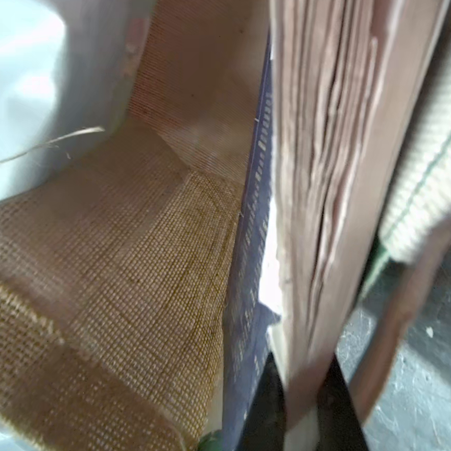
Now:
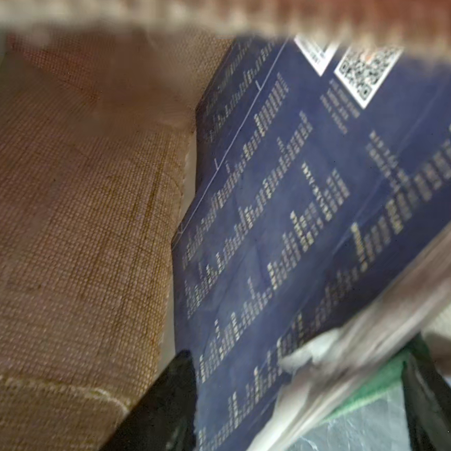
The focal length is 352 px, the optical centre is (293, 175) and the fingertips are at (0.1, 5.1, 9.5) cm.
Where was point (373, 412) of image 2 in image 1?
[446, 385]
